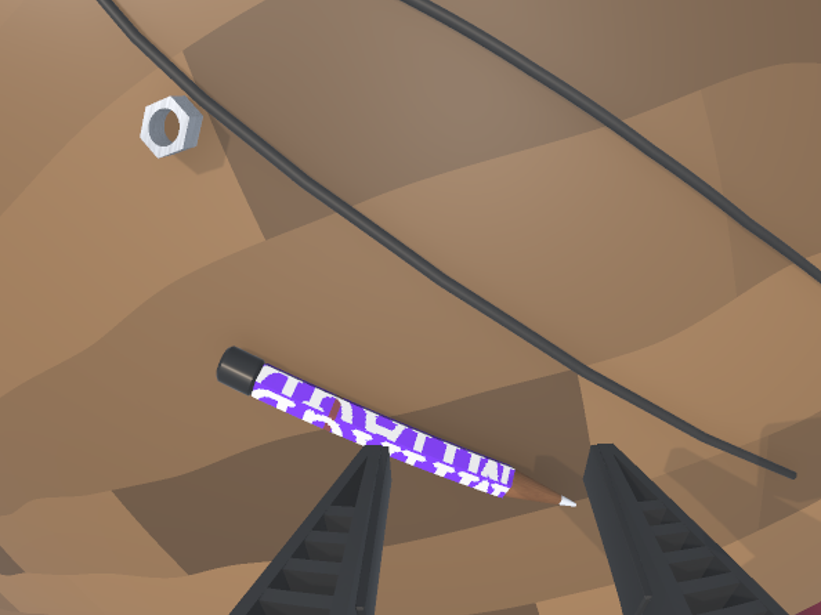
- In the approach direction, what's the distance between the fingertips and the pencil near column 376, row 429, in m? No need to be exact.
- 0.03 m
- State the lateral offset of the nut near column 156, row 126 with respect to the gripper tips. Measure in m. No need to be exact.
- 0.08 m left
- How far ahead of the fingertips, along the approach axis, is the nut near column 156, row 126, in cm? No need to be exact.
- 4 cm
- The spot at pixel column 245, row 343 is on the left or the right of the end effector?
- left
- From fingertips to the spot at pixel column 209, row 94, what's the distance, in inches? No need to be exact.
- 4 in
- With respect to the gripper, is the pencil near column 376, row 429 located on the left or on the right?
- left
